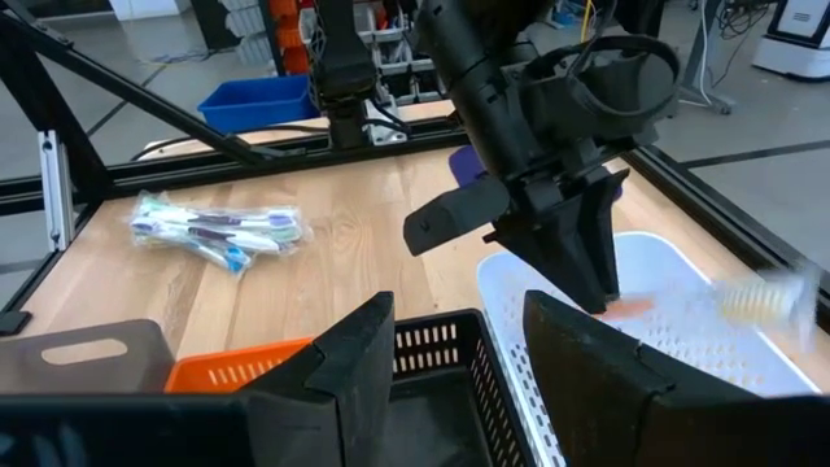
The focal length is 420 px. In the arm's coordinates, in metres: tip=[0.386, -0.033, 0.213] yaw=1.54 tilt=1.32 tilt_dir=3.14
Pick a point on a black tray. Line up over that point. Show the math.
Black tray: at (454, 423)
Going straight down, the gripper lands: below the picture
Error right in the picture ≈ -0.005 m
Error up in the picture ≈ 0.087 m
Picture right, in the arm's axes = (cos(yaw), sin(yaw)) = (cos(1.54), sin(1.54)) = (0.031, 1.000)
Picture up, in the arm's axes = (-sin(yaw), cos(yaw)) = (-1.000, 0.031)
Move = error right × picture right + error up × picture up = -0.005 × (0.031, 1.000) + 0.087 × (-1.000, 0.031) = (-0.087, -0.002) m
Target = tip + move = (0.386, -0.033) + (-0.087, -0.002) = (0.299, -0.035) m
Length of the move = √((-0.087)² + (-0.002)²) = 0.087 m
Lined up already (within 0.02 m)? 0.087 ≥ 0.02, so no
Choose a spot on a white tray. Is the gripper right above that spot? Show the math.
White tray: at (733, 352)
Going straight down, the gripper lands: below the picture
Error right in the picture ≈ 0.169 m
Error up in the picture ≈ 0.089 m
Picture right, in the arm's axes = (cos(yaw), sin(yaw)) = (cos(1.54), sin(1.54)) = (0.031, 1.000)
Picture up, in the arm's axes = (-sin(yaw), cos(yaw)) = (-1.000, 0.031)
Move = error right × picture right + error up × picture up = 0.169 × (0.031, 1.000) + 0.089 × (-1.000, 0.031) = (-0.084, 0.172) m
Target = tip + move = (0.386, -0.033) + (-0.084, 0.172) = (0.302, 0.139) m
Length of the move = √((-0.084)² + 0.172²) = 0.191 m
Lined up (within 0.02 m)? 0.191 ≥ 0.02, so no
